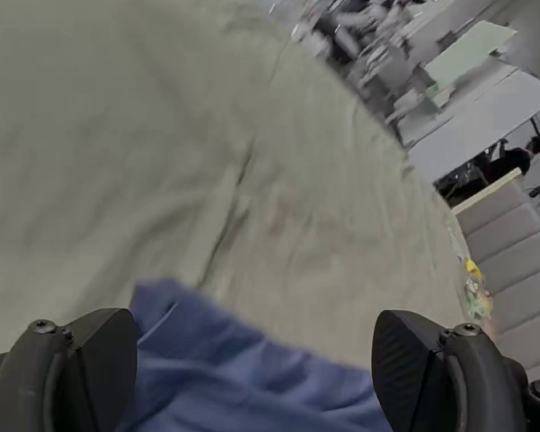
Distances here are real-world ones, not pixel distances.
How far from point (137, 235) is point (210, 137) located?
0.504 ft

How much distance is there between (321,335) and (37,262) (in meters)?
0.26

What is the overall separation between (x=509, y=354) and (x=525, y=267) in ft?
1.07

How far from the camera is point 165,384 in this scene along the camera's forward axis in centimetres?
17.9

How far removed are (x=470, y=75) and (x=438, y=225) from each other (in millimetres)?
3666

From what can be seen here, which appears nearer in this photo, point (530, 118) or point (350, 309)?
point (350, 309)

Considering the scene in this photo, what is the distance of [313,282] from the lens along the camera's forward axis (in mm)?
348

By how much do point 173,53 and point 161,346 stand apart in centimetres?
32.8

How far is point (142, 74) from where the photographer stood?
0.963 feet

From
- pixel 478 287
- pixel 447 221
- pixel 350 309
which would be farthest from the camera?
pixel 447 221

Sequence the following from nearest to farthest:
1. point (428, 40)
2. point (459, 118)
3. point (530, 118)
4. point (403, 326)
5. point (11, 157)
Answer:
point (403, 326), point (11, 157), point (530, 118), point (459, 118), point (428, 40)

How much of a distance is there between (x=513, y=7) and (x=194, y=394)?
23.224 ft

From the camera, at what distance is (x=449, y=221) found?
126.3 cm

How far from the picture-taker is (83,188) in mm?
196

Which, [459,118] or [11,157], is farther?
[459,118]

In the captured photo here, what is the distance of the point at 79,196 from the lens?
0.19 metres

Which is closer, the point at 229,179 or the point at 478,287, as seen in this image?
the point at 229,179

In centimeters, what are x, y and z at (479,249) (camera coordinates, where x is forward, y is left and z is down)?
(115.9, -85.1, 16.4)

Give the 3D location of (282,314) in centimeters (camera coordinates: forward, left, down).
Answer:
(28.9, -1.2, 9.0)

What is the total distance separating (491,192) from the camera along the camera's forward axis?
49.93 inches

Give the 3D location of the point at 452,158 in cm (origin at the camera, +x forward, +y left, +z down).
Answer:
(284.2, -179.5, -50.5)

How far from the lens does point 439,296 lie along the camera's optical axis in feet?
2.30

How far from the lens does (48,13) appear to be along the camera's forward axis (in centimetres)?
22.5
